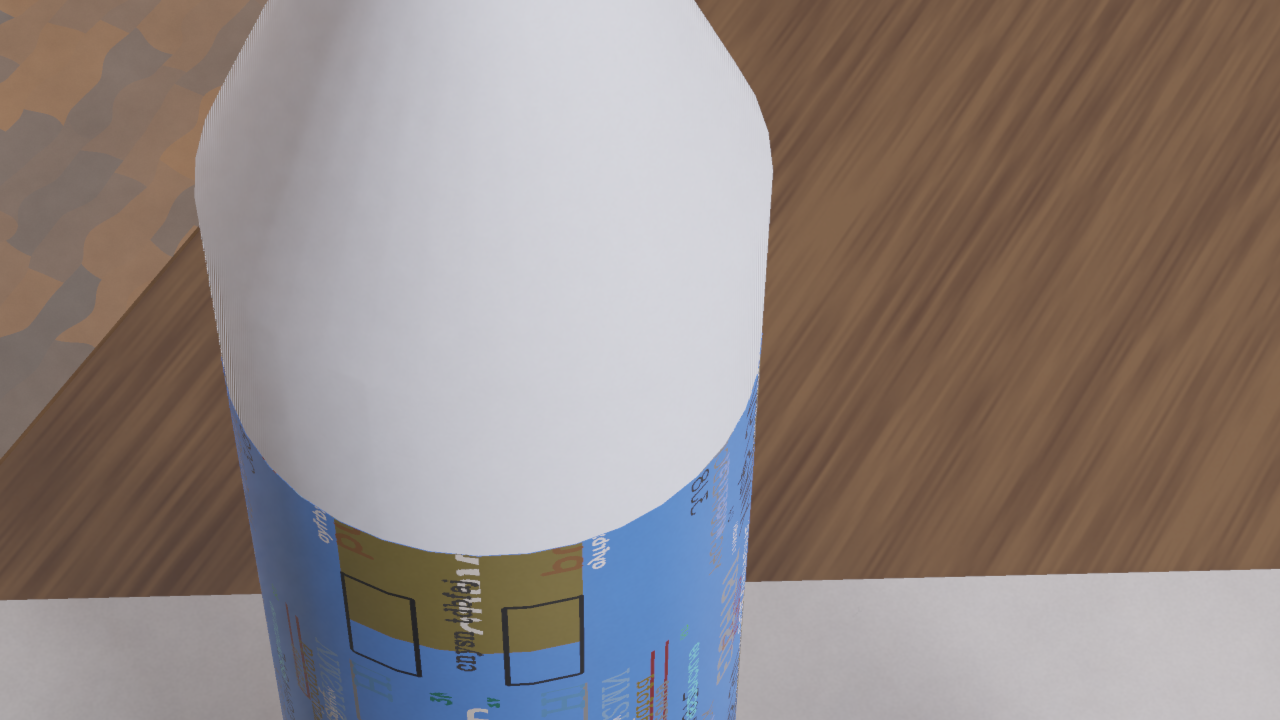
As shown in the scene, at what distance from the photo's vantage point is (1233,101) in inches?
25.91

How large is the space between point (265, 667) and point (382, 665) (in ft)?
0.450

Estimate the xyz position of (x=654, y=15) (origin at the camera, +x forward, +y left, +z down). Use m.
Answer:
(0.372, -0.002, -0.042)

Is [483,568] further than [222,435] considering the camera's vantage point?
No

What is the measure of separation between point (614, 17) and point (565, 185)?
0.021m

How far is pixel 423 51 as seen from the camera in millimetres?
358

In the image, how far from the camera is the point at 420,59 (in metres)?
0.358

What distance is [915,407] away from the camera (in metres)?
0.610

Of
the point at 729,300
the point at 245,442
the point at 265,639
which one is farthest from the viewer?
the point at 265,639

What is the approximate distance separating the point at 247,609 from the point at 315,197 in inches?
8.64

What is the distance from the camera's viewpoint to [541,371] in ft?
1.247

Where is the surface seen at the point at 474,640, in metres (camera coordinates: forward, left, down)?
(0.428, 0.023, 0.039)

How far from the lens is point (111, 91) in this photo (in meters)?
1.898

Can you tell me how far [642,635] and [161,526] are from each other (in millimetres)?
178

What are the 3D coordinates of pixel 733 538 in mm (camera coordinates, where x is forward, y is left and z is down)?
(448, -14, 26)

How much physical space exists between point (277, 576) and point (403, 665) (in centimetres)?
2.4

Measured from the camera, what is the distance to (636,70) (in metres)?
0.369

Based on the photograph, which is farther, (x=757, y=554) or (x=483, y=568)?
(x=757, y=554)

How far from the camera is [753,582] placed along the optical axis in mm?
585

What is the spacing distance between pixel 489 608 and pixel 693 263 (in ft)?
0.212

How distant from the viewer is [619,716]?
0.454m

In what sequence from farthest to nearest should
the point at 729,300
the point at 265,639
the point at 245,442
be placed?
the point at 265,639 → the point at 245,442 → the point at 729,300
